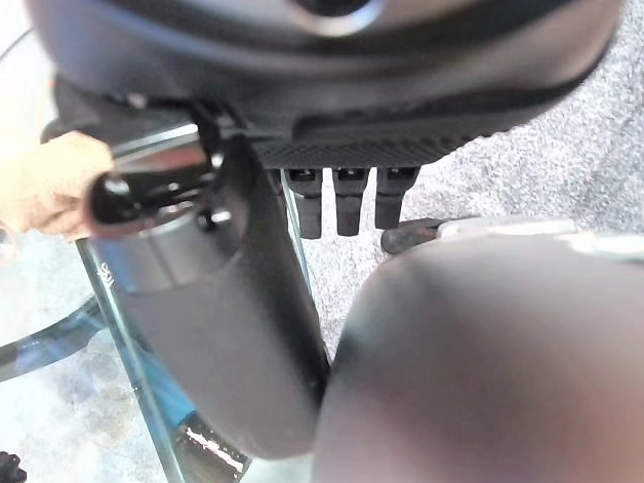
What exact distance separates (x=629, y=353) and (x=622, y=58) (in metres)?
0.67

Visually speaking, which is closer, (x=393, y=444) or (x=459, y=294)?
(x=393, y=444)

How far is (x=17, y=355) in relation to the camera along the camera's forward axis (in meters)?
0.48

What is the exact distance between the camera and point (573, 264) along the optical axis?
0.12 metres

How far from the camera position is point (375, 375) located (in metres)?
0.09

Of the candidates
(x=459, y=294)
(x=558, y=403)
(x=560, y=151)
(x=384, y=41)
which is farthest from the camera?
(x=560, y=151)

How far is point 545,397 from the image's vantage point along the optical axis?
0.236 ft

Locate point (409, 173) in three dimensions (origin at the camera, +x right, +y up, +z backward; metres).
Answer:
(0.031, 0.024, -0.110)

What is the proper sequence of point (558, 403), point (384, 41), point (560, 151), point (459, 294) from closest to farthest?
point (384, 41) → point (558, 403) → point (459, 294) → point (560, 151)

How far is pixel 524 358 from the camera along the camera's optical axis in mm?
81

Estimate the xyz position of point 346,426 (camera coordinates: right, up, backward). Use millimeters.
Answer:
(6, -49, -80)

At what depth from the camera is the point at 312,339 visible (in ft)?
0.26

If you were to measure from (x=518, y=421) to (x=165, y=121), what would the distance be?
0.10 meters

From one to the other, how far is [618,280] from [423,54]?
0.11 metres

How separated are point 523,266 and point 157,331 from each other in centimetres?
12.2

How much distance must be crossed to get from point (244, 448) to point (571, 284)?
115 millimetres

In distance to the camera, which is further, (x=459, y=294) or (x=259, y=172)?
(x=459, y=294)

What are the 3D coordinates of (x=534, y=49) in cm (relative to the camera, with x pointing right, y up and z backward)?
(3.0, 2.7, -4.5)

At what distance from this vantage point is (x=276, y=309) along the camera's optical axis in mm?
66

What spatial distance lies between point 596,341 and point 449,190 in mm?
540

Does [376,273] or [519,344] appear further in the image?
[376,273]

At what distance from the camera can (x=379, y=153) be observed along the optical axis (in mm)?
74

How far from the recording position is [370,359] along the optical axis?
9.3 cm
